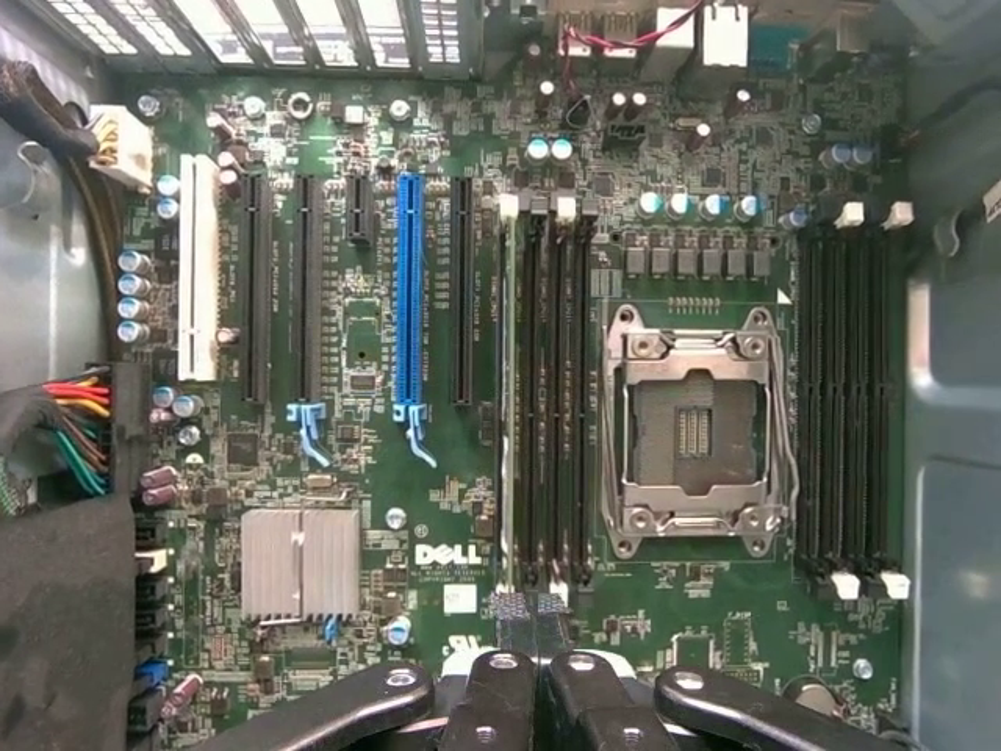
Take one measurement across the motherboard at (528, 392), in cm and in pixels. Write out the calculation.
Actual size ≈ 30.6 cm
Edges: (154, 404), (898, 382)
Size in the image = √((898 − 154)² + (404 − 382)²) = 744 px
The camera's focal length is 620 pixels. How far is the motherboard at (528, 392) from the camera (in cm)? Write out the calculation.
Depth = focal length × actual size ÷ size in the image = 620 × 30.6 ÷ 744 = 25.5 cm
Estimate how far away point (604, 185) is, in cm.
25.5
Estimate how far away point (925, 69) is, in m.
0.25
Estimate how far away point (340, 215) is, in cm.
25.0
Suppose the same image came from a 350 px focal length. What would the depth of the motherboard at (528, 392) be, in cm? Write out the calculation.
Depth = focal length × actual size ÷ size in the image = 350 × 30.6 ÷ 744 = 14.4 cm
